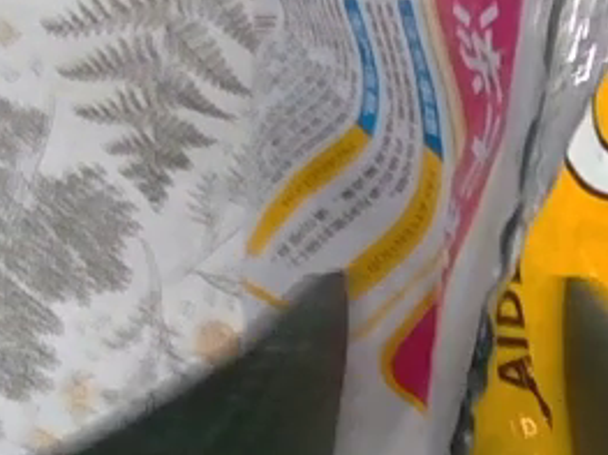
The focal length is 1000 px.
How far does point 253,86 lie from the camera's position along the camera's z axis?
41.7 centimetres

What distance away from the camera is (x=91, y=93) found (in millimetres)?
434

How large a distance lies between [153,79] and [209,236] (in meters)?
0.070

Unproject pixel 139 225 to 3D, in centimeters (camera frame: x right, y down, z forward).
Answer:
(-6.7, -0.2, 43.9)

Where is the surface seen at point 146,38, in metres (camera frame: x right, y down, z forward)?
(-0.063, -0.079, 0.424)

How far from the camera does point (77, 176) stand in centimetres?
44.1

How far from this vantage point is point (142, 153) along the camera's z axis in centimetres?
43.3

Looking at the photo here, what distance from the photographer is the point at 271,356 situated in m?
0.109

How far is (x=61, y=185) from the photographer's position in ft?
1.456

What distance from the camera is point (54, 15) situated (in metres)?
0.432

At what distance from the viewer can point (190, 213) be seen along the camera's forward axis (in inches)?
17.04

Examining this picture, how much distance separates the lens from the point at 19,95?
0.441m

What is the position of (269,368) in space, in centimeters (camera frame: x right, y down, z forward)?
(-0.3, 1.4, 10.5)
